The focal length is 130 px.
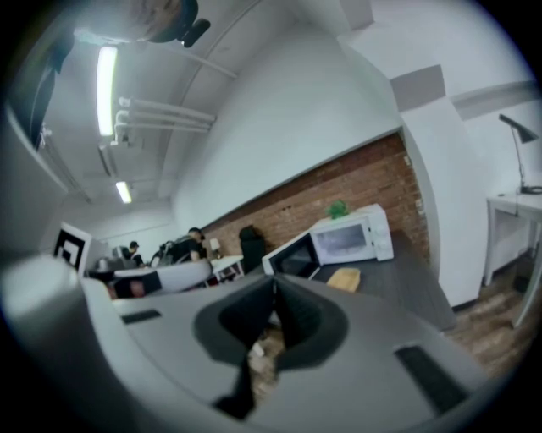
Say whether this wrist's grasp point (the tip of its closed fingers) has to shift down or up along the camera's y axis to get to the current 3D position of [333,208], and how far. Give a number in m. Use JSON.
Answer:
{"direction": "up", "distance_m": 0.087}

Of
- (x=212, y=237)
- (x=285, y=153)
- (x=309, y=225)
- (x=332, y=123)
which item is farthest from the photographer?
(x=212, y=237)

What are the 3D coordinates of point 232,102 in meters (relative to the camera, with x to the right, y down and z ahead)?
(-0.512, -1.411, 1.274)

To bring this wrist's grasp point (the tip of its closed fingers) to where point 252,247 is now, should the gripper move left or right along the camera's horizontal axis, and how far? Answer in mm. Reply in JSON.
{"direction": "left", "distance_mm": 228}

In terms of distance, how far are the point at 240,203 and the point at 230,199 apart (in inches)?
7.79

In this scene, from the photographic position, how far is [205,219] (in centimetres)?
219.7

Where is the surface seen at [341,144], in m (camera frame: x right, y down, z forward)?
(0.452, -0.461, 0.721)

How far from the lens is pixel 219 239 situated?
7.418 ft

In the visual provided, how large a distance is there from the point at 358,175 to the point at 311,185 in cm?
38.2

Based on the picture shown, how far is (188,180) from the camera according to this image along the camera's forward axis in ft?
8.129

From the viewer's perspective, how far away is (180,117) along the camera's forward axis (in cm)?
130.7

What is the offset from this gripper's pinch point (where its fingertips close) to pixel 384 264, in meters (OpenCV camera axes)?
(0.530, 0.183, 0.356)

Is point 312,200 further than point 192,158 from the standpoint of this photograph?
No

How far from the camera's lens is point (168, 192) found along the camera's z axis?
3.672m

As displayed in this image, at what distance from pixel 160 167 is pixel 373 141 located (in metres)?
3.986

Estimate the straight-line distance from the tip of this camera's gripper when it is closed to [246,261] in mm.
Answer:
1612

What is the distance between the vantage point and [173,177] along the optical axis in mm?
3068

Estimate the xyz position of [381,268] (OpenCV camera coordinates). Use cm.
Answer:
(49.4, 24.8, 45.3)

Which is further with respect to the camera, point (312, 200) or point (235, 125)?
point (235, 125)

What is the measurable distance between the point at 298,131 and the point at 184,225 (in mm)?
3838

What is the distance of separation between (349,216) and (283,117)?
949 millimetres

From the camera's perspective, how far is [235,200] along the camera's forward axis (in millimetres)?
1515

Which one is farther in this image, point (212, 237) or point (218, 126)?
point (212, 237)

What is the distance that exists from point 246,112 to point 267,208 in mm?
1105

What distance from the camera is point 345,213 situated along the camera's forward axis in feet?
2.311

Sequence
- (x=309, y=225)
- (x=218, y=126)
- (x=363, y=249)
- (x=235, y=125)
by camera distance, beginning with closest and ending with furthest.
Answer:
(x=363, y=249)
(x=309, y=225)
(x=235, y=125)
(x=218, y=126)

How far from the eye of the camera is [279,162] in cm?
104.7
